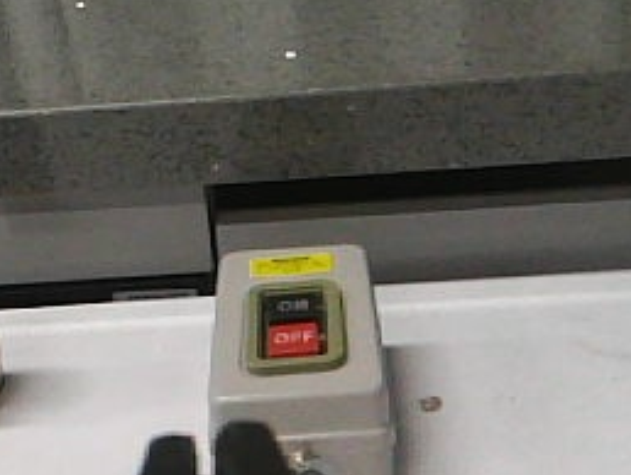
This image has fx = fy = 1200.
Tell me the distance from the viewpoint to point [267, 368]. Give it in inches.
15.3 inches
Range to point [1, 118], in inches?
19.1 inches
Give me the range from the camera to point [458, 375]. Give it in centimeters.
46.8 centimeters
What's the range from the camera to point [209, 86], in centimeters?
50.0 centimeters
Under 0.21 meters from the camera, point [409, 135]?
No
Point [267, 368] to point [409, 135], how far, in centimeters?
14.5 centimeters
